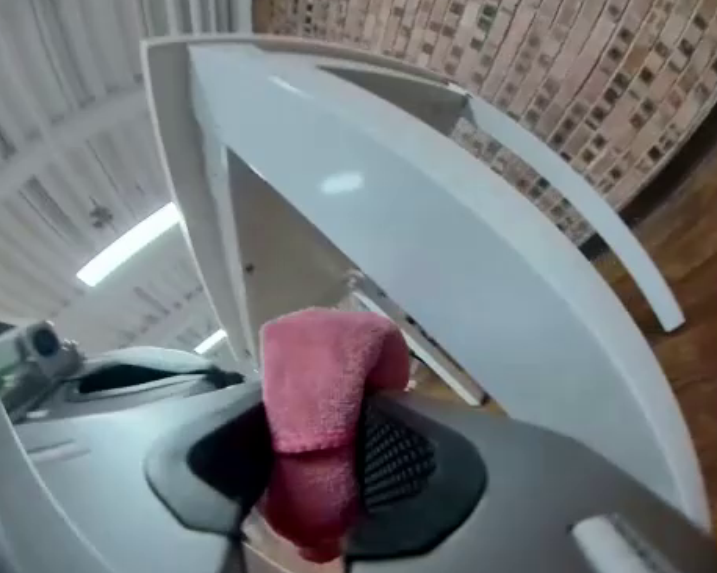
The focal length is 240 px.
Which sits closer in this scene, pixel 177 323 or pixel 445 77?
pixel 445 77

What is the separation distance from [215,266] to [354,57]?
0.308 m

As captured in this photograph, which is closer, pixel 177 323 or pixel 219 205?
pixel 219 205

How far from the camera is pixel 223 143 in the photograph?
12.5 cm

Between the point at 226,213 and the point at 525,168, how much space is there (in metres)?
1.091

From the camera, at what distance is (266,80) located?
7.5cm

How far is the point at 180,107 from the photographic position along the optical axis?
4.56 inches

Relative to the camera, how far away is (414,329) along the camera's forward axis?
95.6cm

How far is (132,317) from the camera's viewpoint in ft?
8.592

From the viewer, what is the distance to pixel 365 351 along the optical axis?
3.34 inches

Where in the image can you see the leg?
[440,248]

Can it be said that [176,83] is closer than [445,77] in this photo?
Yes

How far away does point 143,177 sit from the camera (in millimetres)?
1607

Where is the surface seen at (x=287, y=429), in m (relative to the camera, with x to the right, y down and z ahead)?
(-0.023, 0.051, 0.074)

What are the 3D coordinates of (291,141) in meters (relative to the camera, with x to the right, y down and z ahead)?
(-0.028, -0.064, 0.090)

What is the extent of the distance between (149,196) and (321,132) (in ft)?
9.559

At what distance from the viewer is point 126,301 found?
2354mm

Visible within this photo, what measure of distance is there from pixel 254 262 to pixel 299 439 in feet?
0.772

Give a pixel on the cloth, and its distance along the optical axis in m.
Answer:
(315,398), 0.075 m
